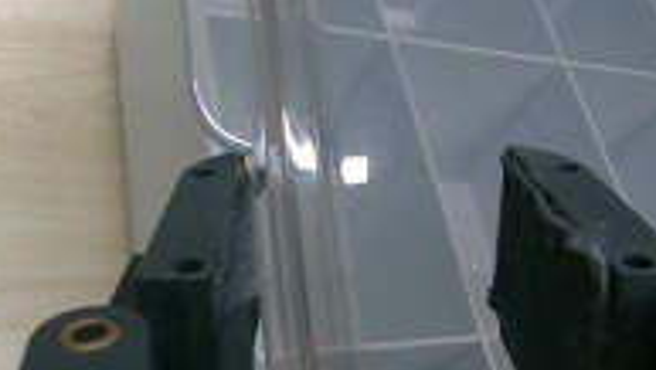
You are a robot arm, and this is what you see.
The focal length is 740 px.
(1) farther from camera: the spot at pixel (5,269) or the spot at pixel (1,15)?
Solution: The farther one is the spot at pixel (1,15).
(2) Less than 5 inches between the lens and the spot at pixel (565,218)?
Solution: Yep.
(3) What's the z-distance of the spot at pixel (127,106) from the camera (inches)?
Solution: Estimated at 8.0 inches.
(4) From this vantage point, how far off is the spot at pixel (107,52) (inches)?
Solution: It's about 8.7 inches away.
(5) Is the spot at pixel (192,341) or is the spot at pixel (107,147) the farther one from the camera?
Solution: Farther: the spot at pixel (107,147)
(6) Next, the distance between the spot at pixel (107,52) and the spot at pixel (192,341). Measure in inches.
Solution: approx 6.6 inches
